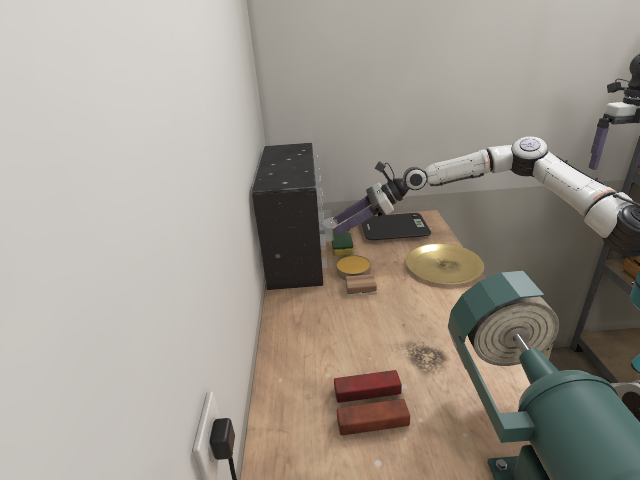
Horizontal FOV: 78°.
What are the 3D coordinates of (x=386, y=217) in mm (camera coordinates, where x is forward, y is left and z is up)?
(1431, -240, 81)

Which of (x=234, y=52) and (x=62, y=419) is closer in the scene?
(x=62, y=419)

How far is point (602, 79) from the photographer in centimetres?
139.1

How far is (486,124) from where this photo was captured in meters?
1.451

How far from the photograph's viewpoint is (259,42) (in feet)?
4.231

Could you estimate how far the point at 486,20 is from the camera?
50.65 inches

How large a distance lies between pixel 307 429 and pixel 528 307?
449 mm

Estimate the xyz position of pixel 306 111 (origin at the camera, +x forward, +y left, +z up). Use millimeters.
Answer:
(1402, 48, 453)

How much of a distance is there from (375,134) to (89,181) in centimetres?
126.6

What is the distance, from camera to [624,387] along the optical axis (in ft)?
3.312

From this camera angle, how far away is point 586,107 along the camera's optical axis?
1436mm

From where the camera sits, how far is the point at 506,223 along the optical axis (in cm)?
165.7

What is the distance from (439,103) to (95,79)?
130.0cm

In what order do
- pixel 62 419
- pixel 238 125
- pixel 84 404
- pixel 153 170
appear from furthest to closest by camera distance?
pixel 238 125 → pixel 153 170 → pixel 84 404 → pixel 62 419

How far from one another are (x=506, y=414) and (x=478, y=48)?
3.949ft

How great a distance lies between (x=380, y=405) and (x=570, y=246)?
141.9 cm

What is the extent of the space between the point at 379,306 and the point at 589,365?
1506 millimetres

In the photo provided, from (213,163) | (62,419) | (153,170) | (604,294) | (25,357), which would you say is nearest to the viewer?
(25,357)

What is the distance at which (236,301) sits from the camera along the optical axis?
758mm

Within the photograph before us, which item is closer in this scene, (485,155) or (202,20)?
(202,20)

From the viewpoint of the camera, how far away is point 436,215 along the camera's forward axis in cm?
145.9

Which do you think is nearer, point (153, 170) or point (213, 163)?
point (153, 170)

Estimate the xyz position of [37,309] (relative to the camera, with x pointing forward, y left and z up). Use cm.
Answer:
(22.8, 16.2, -4.0)
